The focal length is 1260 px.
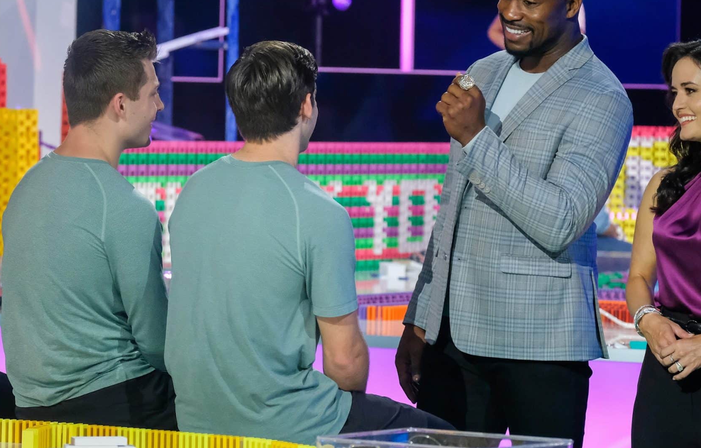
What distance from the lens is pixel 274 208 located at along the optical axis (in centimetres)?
192

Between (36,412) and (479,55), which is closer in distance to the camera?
(36,412)

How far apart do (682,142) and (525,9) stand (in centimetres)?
40

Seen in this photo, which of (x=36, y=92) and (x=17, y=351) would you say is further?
(x=36, y=92)

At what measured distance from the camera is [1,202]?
17.7 feet

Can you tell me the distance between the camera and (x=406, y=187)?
586 centimetres

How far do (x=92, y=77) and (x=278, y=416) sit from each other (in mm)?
720

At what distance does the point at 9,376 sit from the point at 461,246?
849 millimetres

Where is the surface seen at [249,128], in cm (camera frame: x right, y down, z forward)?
(-16, -15, 201)

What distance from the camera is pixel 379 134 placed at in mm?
8336

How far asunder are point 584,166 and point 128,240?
82 cm

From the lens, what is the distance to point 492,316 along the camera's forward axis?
91.3 inches

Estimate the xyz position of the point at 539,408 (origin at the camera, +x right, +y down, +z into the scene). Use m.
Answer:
(0.34, 0.34, 2.31)

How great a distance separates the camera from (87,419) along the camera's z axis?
2.09 meters

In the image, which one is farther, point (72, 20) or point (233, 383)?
point (72, 20)

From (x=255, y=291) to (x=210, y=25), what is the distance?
20.8ft

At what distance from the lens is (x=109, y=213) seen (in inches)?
83.3

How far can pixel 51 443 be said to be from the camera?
5.74ft

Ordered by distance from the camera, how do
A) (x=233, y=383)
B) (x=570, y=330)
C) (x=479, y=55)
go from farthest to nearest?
(x=479, y=55)
(x=570, y=330)
(x=233, y=383)

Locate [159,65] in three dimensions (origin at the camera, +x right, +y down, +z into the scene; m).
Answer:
(-1.12, -0.93, 7.42)

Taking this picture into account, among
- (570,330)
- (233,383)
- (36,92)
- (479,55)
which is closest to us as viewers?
(233,383)

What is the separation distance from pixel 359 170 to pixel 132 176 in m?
1.01

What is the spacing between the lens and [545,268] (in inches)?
90.9
